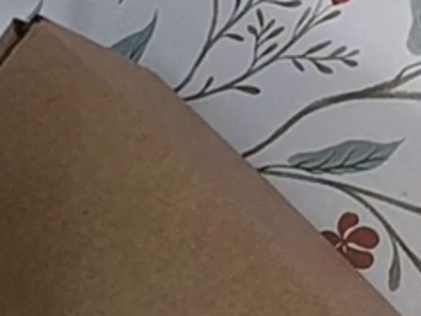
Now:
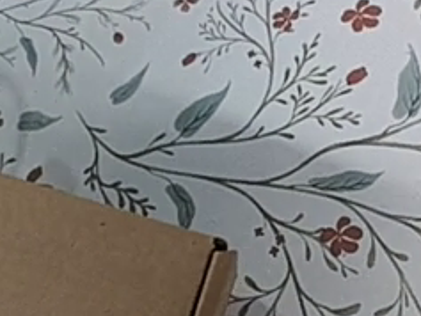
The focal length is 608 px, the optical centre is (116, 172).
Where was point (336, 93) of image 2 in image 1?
[317, 18]
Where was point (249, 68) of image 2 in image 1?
out of view
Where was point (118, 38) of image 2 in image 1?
out of view
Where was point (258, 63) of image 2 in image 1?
out of view
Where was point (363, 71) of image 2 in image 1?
out of view
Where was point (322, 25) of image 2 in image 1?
out of view
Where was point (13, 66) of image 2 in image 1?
out of view
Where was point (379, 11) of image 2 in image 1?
out of view
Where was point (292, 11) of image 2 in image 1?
out of view
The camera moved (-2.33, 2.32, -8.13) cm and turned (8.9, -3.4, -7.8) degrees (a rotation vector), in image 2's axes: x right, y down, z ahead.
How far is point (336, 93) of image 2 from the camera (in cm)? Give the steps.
In image 1: (317, 18)
Lens distortion: too large to triangulate
Estimated depth ≈ 23.5 cm
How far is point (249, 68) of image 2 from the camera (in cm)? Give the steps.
In image 1: out of view, so can't triangulate
Estimated depth ≈ 26.3 cm
